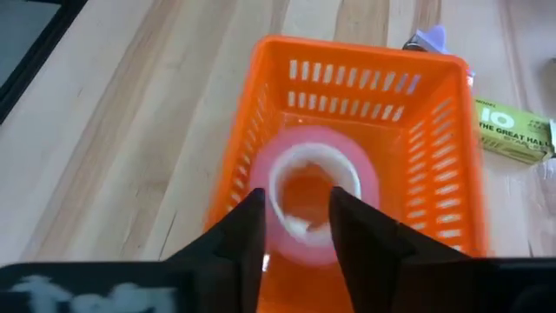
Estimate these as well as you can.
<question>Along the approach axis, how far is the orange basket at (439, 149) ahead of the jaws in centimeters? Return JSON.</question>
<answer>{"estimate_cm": 5}</answer>
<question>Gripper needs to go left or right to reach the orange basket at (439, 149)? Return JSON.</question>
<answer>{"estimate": "right"}</answer>
